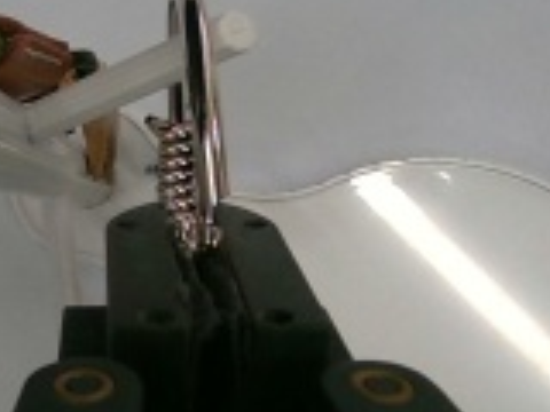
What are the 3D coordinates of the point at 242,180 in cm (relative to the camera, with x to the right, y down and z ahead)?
(-1.3, -1.0, 28.2)

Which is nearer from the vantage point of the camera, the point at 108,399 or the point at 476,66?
the point at 108,399

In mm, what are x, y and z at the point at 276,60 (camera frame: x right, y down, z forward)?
(-1, -54, 285)

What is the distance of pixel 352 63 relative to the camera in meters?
0.286

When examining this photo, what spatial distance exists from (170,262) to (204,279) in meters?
0.010

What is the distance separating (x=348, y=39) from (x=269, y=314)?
217 mm

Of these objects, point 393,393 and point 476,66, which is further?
point 476,66

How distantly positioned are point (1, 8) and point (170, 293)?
0.231m

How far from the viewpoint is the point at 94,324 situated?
92 mm

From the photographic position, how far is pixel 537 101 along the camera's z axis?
0.290 m

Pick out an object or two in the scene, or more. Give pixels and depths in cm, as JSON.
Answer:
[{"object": "thin white peg", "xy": [152, 77], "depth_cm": 10.8}]

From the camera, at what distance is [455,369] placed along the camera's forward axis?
0.275m

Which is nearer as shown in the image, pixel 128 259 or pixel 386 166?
pixel 128 259

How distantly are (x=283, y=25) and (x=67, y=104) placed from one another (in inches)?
6.35

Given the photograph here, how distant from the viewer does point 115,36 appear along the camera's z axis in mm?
281

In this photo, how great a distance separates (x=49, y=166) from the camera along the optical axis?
0.557 feet

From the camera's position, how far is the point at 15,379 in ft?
0.905

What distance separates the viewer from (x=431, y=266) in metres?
0.277
